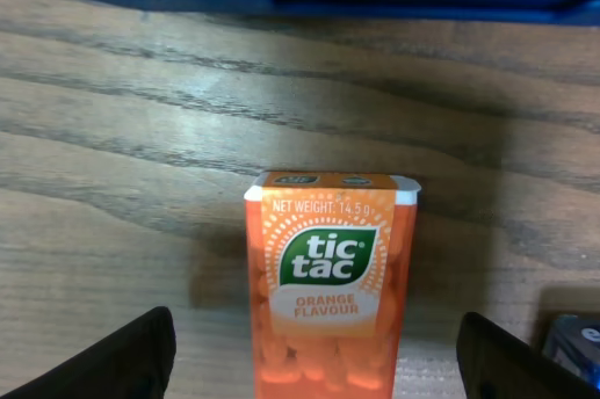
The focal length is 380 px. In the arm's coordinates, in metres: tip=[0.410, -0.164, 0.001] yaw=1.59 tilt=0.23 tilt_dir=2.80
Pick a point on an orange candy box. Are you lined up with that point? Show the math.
Orange candy box: at (333, 275)
Going straight down, the gripper lands at: (308, 334)
Gap right in the image ≈ 0.006 m
Gap up in the image ≈ 0.019 m
Image right, in the arm's axes = (cos(yaw), sin(yaw)) = (cos(1.59), sin(1.59)) = (-0.019, 1.000)
Image up, in the arm's axes = (-sin(yaw), cos(yaw)) = (-1.000, -0.019)
Move = gap right × image right + gap up × image up = 0.006 × (-0.019, 1.000) + 0.019 × (-1.000, -0.019) = (-0.019, 0.006) m
Goal = tip + move = (0.410, -0.164) + (-0.019, 0.006) = (0.391, -0.158) m
Distance to move = √((-0.019)² + 0.006²) = 0.01992 m
Lined up (within 0.02 m)? 0.01992 < 0.02, so yes
